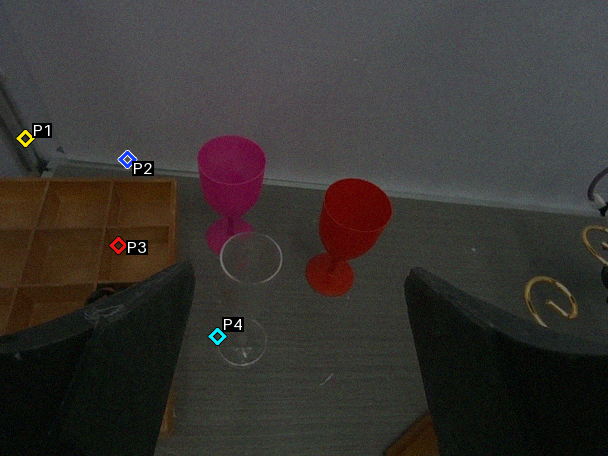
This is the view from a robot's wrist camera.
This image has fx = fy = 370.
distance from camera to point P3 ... 52.8 cm
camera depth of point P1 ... 57.2 cm
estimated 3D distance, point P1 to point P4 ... 43.5 cm
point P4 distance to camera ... 48.4 cm
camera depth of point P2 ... 63.0 cm
